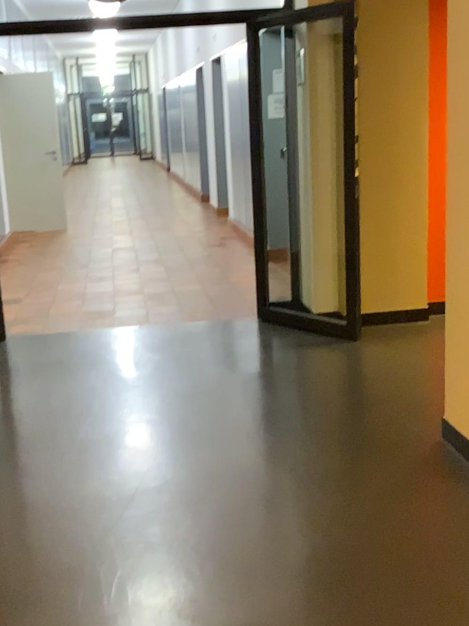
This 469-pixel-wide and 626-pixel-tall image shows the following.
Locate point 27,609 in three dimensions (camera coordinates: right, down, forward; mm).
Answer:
(-625, 893, 2576)

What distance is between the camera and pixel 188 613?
254 cm

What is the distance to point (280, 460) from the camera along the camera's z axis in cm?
362

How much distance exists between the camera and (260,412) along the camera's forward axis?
420cm

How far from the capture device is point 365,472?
11.4 feet

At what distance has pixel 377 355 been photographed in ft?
16.3

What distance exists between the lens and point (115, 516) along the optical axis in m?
3.16

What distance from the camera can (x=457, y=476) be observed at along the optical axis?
11.1 feet

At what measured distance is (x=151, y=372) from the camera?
16.1ft

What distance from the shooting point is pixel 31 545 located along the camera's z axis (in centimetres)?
297
